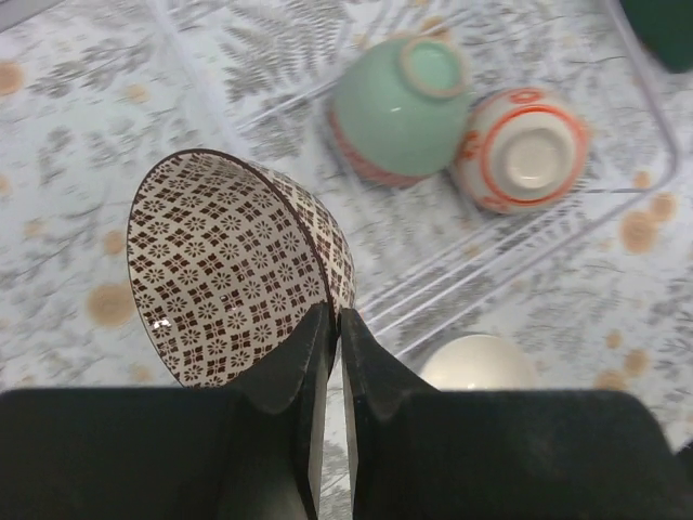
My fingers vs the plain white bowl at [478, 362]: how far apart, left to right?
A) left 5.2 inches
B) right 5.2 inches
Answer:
B
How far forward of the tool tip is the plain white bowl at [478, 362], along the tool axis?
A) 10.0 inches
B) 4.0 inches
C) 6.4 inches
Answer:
B
